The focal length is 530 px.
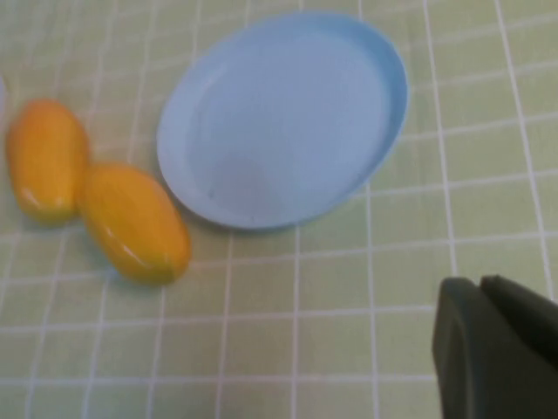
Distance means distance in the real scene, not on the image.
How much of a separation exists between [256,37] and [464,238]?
9.22 inches

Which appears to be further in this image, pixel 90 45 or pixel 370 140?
pixel 90 45

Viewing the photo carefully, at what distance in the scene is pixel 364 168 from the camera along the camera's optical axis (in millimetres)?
356

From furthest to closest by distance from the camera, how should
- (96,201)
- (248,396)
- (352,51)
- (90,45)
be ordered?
(90,45) > (352,51) > (96,201) > (248,396)

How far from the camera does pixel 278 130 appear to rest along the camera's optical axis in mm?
398

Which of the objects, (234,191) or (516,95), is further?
(234,191)

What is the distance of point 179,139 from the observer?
0.42 meters

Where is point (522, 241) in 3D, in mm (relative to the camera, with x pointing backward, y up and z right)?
(-311, -12, 143)

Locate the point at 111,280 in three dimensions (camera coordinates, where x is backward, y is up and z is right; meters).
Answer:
(-0.395, -0.044, -0.124)

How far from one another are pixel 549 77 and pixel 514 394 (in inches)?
13.18

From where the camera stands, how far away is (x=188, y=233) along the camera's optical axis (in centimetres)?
38.3

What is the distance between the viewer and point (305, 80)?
0.41m

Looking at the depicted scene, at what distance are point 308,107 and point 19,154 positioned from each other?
21.6 centimetres

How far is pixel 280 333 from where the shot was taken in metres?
0.34

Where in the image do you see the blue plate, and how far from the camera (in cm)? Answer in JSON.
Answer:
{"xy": [284, 113], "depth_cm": 40.2}

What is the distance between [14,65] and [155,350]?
353 millimetres

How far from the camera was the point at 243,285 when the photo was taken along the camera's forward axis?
35.9cm

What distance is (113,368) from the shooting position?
36.8 centimetres
